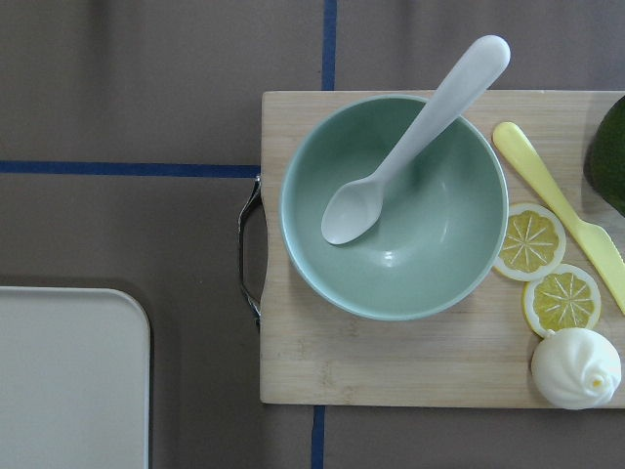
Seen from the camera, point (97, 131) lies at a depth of 36.1 centimeters.
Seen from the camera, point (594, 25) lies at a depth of 35.0 centimeters.
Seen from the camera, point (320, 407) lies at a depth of 35.9 centimeters.
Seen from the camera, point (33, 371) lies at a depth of 36.5 centimeters.
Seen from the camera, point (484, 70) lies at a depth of 24.3 centimeters.
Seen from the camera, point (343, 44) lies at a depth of 35.5 centimeters.
